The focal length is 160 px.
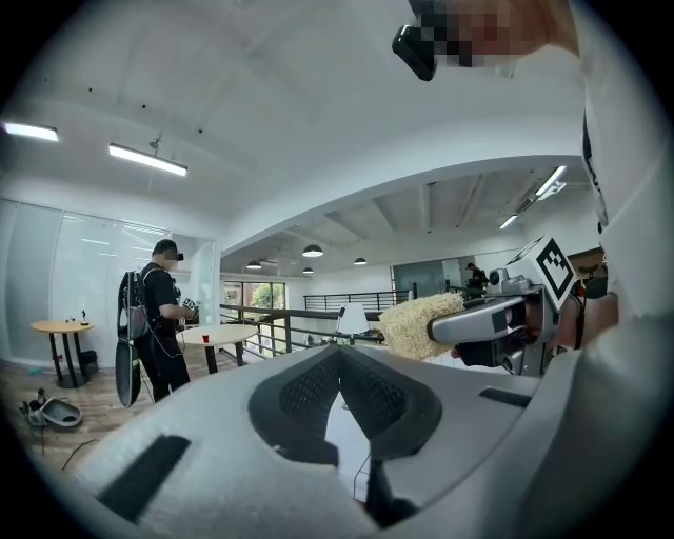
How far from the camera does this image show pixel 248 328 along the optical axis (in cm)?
183.3

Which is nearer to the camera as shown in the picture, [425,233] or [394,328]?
[394,328]

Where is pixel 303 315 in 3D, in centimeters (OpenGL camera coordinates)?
(-38.6, -55.1, -177.0)

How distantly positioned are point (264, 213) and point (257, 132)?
140.9 centimetres

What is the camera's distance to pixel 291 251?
24.253ft

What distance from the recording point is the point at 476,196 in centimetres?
332.8

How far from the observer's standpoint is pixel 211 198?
110.30 inches

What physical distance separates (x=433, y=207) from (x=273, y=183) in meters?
4.773

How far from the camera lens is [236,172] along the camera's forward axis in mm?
2540

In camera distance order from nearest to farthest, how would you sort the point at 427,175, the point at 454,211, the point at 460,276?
the point at 427,175
the point at 454,211
the point at 460,276

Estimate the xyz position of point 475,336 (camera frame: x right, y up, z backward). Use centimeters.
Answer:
(12.7, -6.3, -11.2)

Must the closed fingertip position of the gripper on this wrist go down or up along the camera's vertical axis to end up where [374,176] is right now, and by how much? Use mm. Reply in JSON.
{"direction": "up", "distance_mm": 943}

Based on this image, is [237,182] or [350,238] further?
[350,238]

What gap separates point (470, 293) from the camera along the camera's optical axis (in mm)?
3183

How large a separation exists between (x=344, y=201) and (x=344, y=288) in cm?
643.2

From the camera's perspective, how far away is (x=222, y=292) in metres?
5.465

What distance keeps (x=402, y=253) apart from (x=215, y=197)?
22.316 ft

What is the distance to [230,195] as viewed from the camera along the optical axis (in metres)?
3.187

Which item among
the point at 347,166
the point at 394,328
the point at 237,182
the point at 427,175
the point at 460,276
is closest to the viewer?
the point at 394,328

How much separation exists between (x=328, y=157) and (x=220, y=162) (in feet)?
7.083

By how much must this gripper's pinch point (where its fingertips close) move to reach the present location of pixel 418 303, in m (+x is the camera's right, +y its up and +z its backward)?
(0.078, 0.015, -0.046)

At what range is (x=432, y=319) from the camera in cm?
14.1

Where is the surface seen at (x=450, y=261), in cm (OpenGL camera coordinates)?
(472.0, 25.3, -584.8)

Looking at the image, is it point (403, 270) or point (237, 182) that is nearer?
point (237, 182)

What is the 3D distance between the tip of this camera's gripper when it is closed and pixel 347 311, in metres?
0.903

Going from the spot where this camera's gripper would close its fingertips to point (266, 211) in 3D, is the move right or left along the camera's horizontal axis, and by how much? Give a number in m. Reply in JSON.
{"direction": "left", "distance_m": 1.102}

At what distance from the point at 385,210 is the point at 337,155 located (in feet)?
12.437
